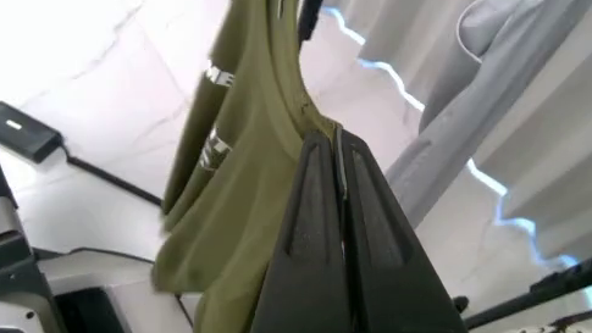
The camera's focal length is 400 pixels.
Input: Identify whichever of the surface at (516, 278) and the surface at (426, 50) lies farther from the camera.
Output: the surface at (426, 50)
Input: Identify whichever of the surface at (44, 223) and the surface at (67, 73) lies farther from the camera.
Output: the surface at (67, 73)
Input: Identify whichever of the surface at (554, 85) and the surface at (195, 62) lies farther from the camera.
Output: the surface at (195, 62)
